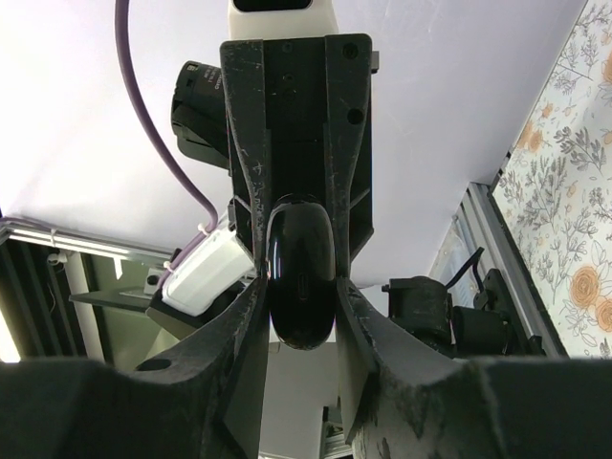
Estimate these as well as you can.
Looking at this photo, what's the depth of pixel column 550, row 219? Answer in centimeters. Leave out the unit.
46

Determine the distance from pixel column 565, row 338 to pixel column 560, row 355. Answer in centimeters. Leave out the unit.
2

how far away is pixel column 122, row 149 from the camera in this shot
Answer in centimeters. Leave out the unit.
75

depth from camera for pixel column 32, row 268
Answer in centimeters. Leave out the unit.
275

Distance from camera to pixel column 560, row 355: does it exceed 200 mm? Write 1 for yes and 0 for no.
1

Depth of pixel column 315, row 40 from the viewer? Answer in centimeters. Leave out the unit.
20

